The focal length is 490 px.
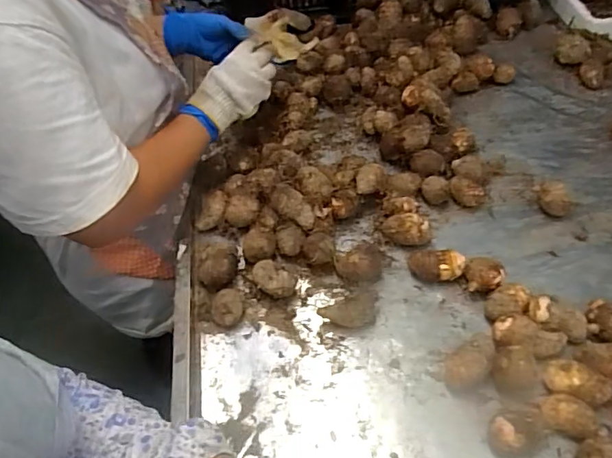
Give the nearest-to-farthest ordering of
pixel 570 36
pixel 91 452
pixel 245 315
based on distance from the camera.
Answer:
pixel 91 452 → pixel 245 315 → pixel 570 36

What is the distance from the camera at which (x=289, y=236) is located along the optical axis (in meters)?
0.649

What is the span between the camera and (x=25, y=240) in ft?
7.585

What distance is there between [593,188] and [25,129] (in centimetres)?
71.8

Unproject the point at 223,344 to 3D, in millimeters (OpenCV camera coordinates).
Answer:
(-99, 138, 591)

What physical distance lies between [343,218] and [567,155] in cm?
36.7

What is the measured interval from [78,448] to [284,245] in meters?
0.349

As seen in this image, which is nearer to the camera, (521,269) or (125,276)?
(521,269)

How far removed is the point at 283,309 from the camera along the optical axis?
61.2cm

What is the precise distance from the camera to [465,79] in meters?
0.860

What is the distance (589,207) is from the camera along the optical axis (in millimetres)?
687

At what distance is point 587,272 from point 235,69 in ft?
1.733

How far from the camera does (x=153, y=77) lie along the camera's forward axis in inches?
23.72

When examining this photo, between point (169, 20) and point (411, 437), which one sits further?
point (169, 20)

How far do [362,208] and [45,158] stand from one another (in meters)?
0.407

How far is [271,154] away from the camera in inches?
28.79

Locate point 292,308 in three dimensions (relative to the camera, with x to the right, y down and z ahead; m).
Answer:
(-0.017, 0.098, 0.612)

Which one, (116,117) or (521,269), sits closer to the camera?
(116,117)

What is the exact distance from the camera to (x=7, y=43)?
40.0cm

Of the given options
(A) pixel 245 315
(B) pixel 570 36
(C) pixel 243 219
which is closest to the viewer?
(A) pixel 245 315

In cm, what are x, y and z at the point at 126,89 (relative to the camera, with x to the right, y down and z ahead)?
(-20.3, -15.8, 56.0)

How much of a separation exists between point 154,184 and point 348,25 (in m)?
0.573

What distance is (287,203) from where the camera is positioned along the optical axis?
0.650 metres
